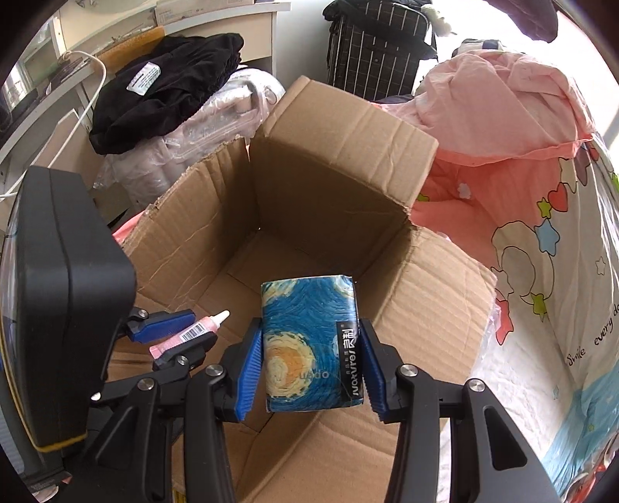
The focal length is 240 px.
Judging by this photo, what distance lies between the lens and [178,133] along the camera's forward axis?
281 millimetres

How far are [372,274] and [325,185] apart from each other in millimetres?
92

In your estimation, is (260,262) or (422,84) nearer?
(260,262)

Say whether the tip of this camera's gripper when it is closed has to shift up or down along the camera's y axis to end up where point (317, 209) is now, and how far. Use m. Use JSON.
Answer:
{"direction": "up", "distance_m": 0.088}

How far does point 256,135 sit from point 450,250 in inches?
7.22

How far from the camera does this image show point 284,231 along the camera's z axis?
0.300 meters

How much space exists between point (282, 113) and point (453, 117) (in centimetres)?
27.1

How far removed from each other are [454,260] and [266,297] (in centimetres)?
13.4

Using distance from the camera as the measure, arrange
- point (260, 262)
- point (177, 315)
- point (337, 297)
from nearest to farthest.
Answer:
point (337, 297) → point (177, 315) → point (260, 262)

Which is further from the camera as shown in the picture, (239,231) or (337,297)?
(239,231)

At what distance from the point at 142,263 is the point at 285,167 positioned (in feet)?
0.489

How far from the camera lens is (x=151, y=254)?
0.541 feet

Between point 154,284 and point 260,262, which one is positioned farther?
point 260,262

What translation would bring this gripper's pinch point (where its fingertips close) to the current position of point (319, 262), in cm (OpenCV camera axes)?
(1.0, -3.9, 17.0)

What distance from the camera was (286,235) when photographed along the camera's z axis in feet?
0.999

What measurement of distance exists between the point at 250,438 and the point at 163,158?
398 mm

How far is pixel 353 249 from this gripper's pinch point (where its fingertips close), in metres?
0.128

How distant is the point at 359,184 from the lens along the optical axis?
169mm

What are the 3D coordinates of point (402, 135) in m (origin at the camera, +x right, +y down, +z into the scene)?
(0.077, -0.108, 0.166)

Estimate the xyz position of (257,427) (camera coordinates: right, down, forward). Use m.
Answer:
(-0.061, 0.186, 0.221)

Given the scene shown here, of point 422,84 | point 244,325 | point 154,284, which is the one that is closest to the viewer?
point 154,284

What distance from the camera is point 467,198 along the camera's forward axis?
36.4 centimetres

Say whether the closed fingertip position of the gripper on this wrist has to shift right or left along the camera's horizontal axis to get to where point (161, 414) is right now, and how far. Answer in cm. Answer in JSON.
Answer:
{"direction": "left", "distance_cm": 5.2}

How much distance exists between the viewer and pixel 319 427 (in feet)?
0.351

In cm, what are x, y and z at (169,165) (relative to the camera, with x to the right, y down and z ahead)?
(-22.4, -15.8, 30.5)

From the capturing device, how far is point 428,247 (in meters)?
0.154

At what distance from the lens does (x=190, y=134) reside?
29.9 centimetres
